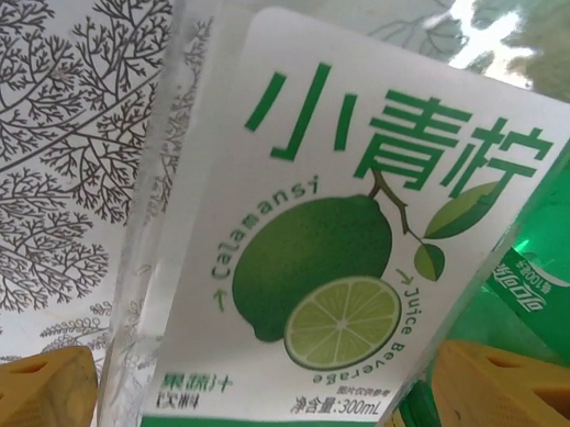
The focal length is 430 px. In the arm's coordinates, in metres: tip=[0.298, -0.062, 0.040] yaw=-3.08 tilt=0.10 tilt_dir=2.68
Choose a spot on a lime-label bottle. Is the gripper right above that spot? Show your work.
Lime-label bottle: at (315, 259)
Where the gripper would land: (264, 365)
Gap right in the image: about 0.008 m
Gap up in the image: about 0.035 m
Image right, in the arm's axes = (cos(yaw), sin(yaw)) = (cos(-3.08), sin(-3.08)) = (-0.998, -0.062)
Image up, in the arm's axes = (-sin(yaw), cos(yaw)) = (0.062, -0.998)
Move = gap right * image right + gap up * image up = 0.008 * (-0.998, -0.062) + 0.035 * (0.062, -0.998) = (-0.006, -0.035) m
Goal = tip + move = (0.298, -0.062) + (-0.006, -0.035) = (0.292, -0.097) m
Distance to move = sqrt((-0.006)^2 + (-0.035)^2) = 0.036 m
Lined up (within 0.02 m)? 0.036 >= 0.02, so no
